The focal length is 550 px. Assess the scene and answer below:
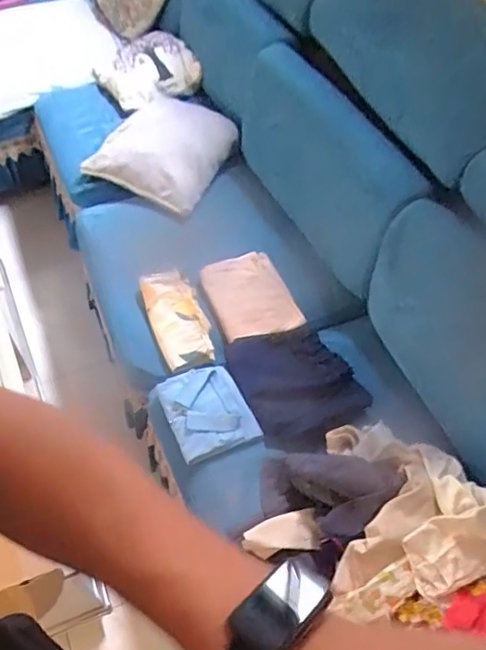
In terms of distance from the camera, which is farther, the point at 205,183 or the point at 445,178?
the point at 205,183

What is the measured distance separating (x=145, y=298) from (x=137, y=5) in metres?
1.709

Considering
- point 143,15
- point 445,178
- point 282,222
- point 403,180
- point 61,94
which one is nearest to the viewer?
point 445,178

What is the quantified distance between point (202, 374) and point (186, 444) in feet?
0.629

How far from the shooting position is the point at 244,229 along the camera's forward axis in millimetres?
1774

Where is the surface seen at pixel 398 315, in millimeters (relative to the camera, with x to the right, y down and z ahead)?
(387, -16, 1432)

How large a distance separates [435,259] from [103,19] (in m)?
1.976

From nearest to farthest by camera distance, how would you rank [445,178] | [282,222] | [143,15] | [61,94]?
[445,178] → [282,222] → [61,94] → [143,15]

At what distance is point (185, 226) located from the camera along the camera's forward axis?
74.52 inches

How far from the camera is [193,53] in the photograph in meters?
2.214

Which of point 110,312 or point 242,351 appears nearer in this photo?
point 242,351

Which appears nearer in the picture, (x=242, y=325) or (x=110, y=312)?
(x=242, y=325)

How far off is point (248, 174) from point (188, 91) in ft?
2.116

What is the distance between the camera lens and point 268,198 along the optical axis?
1773 mm

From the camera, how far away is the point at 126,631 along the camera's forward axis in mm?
1278

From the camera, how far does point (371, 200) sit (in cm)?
150.3

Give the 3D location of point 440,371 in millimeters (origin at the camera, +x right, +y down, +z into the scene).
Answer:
(481, 121, 1383)

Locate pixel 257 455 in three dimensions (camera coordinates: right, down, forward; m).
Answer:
(0.032, 0.297, 1.226)

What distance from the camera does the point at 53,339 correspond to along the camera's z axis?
2.085 m

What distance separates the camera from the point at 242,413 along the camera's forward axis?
1.252 metres

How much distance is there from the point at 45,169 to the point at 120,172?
2.293 feet

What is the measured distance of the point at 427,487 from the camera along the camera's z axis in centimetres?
102.0

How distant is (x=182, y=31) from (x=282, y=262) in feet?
3.947
